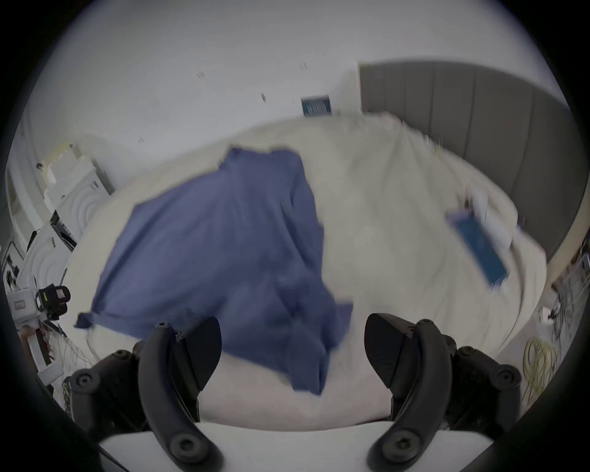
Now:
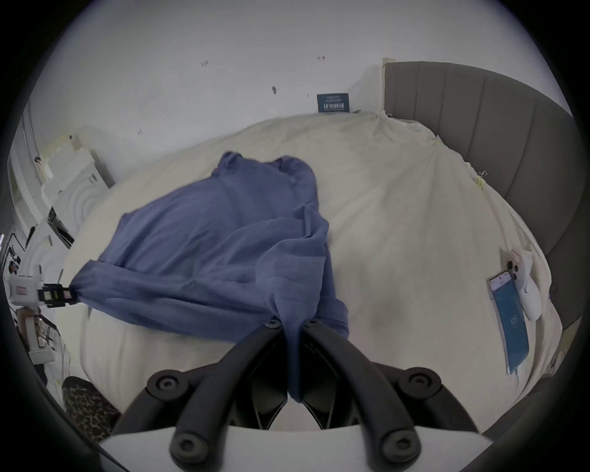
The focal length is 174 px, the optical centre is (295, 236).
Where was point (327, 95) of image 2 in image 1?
[310, 98]
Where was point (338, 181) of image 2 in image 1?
[319, 159]
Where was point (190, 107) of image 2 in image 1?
[188, 115]
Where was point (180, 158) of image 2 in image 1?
[182, 160]
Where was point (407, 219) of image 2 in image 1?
[370, 176]
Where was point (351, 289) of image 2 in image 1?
[331, 217]
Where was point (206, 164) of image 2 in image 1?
[210, 161]
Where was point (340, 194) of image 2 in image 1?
[320, 167]
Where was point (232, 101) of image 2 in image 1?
[226, 109]
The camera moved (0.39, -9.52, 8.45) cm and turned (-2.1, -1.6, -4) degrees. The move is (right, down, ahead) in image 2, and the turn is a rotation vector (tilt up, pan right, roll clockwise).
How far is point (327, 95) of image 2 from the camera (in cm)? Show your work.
In image 1: (310, 98)
Lens distortion: too large to triangulate
Estimated depth: about 74.0 cm
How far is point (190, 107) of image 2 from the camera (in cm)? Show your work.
In image 1: (188, 115)
Lens distortion: too large to triangulate
Estimated depth: about 72.2 cm
